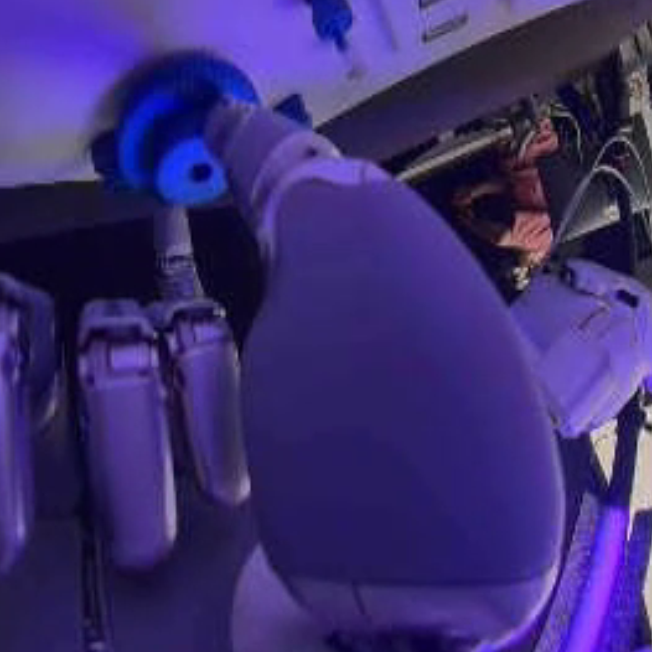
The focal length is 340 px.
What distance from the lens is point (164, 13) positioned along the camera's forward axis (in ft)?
0.236

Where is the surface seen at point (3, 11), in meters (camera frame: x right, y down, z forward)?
(-0.072, -0.057, 0.038)

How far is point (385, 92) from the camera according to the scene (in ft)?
0.755

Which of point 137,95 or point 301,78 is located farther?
point 301,78

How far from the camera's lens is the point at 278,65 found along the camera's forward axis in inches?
5.22

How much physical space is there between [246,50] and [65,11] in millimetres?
74

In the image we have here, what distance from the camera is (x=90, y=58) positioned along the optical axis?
2.78 inches

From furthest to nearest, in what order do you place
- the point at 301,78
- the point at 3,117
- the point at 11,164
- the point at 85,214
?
1. the point at 85,214
2. the point at 301,78
3. the point at 11,164
4. the point at 3,117

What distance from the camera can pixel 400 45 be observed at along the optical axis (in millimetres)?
143

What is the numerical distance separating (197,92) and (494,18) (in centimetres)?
17.1

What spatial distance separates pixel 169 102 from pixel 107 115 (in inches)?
1.31

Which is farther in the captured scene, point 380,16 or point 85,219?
point 85,219

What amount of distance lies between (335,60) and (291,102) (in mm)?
34

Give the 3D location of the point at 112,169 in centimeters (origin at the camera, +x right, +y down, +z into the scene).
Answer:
(-9.1, -5.3, 11.8)

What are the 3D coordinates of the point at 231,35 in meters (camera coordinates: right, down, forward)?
(-0.031, -0.083, 0.098)

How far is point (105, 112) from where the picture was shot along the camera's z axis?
3.97 inches

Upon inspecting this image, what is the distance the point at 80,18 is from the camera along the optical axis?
0.182 feet

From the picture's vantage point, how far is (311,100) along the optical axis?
0.618 feet

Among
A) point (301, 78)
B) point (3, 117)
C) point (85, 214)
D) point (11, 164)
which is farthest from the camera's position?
point (85, 214)

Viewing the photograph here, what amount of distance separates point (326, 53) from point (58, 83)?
0.387 ft

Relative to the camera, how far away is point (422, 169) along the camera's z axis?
58.52 inches

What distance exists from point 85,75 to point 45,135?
3.5 cm
